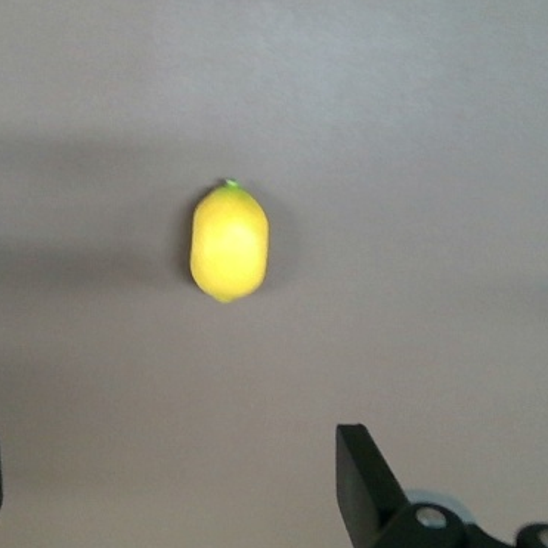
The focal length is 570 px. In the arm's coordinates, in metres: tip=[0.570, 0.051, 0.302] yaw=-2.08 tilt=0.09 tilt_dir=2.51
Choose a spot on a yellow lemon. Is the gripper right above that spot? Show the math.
Yellow lemon: at (231, 226)
Spot straight below the gripper: (192, 233)
Error right in the picture ≈ 0.028 m
Error up in the picture ≈ 0.008 m
Picture right, in the arm's axes = (cos(yaw), sin(yaw)) = (cos(-2.08), sin(-2.08)) = (-0.487, -0.873)
Picture up, in the arm's axes = (-sin(yaw), cos(yaw)) = (0.873, -0.487)
Move = error right × picture right + error up × picture up = 0.028 × (-0.487, -0.873) + 0.008 × (0.873, -0.487) = (-0.007, -0.028) m
Target = tip + move = (0.570, 0.051) + (-0.007, -0.028) = (0.563, 0.023) m
Distance to move = √((-0.007)² + (-0.028)²) = 0.029 m
Lined up (within 0.02 m)? 0.029 ≥ 0.02, so no
